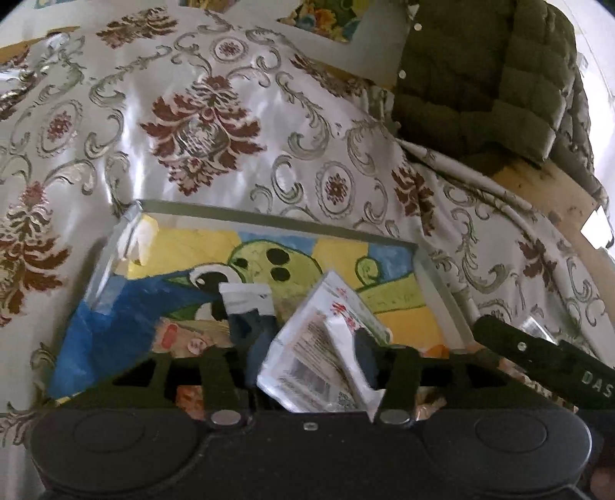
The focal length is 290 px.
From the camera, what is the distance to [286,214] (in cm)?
35.4

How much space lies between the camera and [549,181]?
0.398m

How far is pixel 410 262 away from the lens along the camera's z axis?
1.210ft

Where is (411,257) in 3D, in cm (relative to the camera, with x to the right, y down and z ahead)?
(13.5, -1.0, 37.2)

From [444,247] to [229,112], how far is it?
376mm

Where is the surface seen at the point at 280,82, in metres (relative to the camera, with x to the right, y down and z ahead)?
(-0.050, -0.294, 0.394)

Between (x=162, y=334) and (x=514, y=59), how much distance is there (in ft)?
2.350

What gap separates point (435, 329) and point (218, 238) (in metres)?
0.262

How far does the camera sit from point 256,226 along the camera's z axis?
312 millimetres

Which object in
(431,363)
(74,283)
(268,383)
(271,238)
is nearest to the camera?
(431,363)

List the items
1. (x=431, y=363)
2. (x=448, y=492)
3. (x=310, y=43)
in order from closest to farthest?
(x=448, y=492) → (x=431, y=363) → (x=310, y=43)

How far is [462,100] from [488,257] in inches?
14.42

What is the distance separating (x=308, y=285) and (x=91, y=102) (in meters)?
0.360

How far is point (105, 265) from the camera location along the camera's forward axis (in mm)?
200

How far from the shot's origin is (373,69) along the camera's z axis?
77.2 cm

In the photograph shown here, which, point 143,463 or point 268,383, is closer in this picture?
point 143,463

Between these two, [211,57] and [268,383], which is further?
[211,57]

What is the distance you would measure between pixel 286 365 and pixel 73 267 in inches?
8.02

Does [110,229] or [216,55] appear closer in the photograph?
[110,229]

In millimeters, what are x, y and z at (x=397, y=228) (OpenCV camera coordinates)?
(137, -59, 440)

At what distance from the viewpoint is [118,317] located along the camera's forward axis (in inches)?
7.36

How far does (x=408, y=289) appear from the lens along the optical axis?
13.41 inches

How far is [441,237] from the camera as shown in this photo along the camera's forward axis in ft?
1.415
